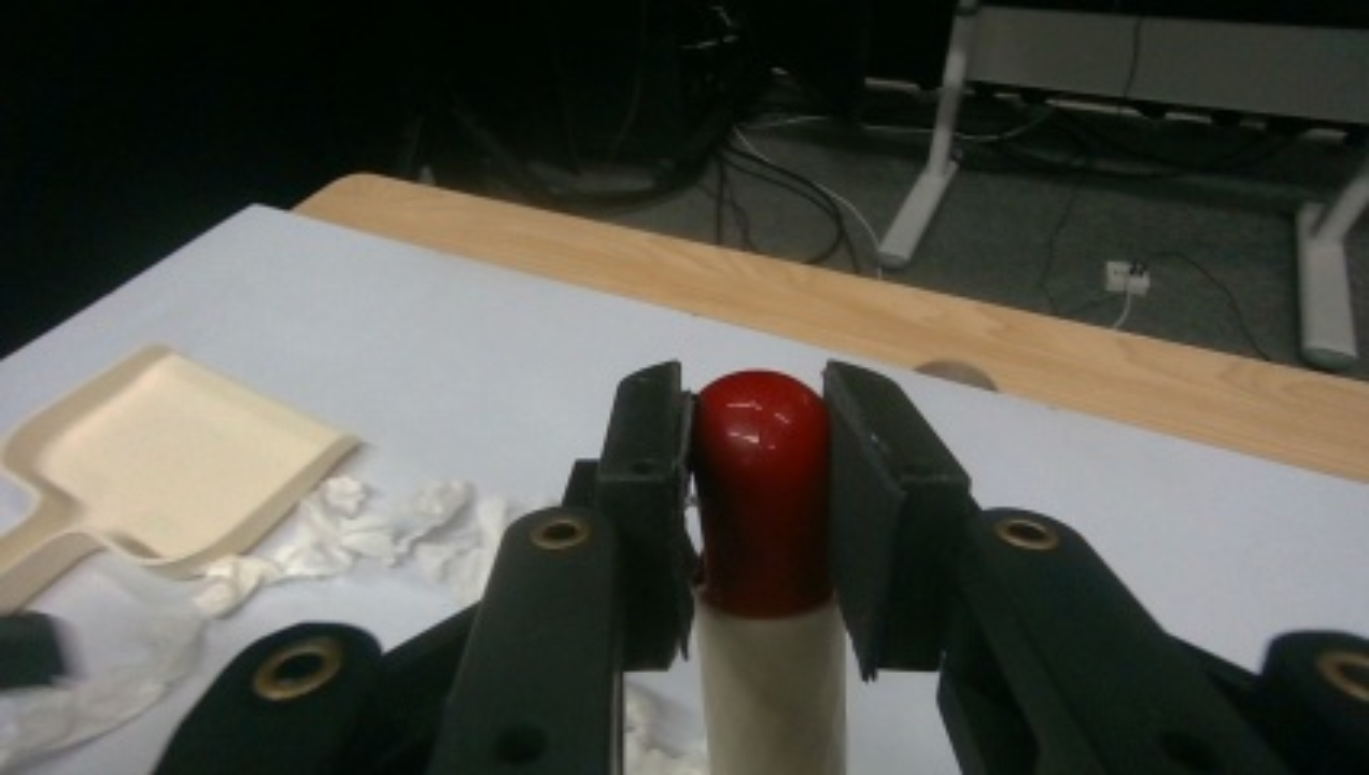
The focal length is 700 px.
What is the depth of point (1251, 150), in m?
1.714
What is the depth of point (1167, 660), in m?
0.055
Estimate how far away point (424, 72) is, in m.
1.446
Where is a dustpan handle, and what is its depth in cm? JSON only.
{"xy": [43, 547], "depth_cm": 31.4}
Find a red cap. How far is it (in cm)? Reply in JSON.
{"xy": [757, 447], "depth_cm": 8.9}
